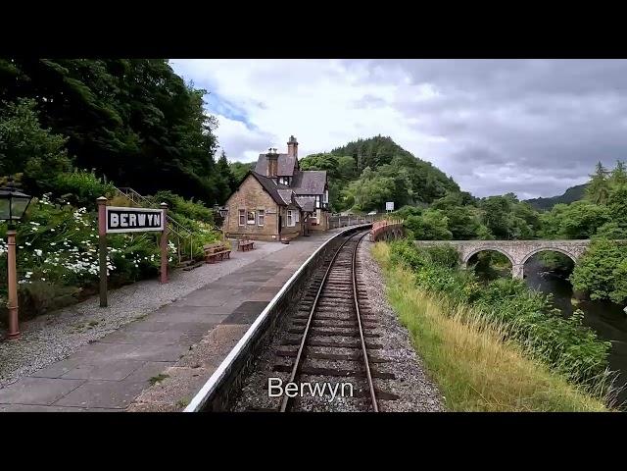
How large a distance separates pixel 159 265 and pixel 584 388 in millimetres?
10410

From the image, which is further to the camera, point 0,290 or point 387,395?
point 0,290

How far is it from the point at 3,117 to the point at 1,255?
589 cm

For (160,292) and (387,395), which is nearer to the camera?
(387,395)

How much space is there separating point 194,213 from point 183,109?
10751mm

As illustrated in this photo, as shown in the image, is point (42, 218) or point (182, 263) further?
point (182, 263)

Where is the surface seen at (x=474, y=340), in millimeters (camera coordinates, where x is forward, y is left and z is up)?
(6160, -2709, -1770)

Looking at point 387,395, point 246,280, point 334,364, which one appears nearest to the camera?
point 387,395

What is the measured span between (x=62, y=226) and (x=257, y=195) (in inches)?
671

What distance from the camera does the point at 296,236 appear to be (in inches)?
1116

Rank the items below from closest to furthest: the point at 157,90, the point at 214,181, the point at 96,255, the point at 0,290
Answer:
1. the point at 0,290
2. the point at 96,255
3. the point at 157,90
4. the point at 214,181

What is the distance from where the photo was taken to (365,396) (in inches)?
173

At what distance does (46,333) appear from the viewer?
237 inches

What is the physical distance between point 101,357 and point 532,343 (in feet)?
26.7

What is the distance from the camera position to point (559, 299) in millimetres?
33750

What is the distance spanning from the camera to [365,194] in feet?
195

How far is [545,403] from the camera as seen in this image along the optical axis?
14.9 feet

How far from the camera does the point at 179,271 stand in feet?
38.6

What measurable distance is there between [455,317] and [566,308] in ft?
96.0

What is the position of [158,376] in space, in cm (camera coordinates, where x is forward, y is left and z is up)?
(448, 190, -172)

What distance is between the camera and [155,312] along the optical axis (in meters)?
7.40

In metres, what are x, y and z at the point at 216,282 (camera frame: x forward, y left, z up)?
(10.54, 2.80, -1.34)

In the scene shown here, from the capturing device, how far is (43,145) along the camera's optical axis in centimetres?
1127
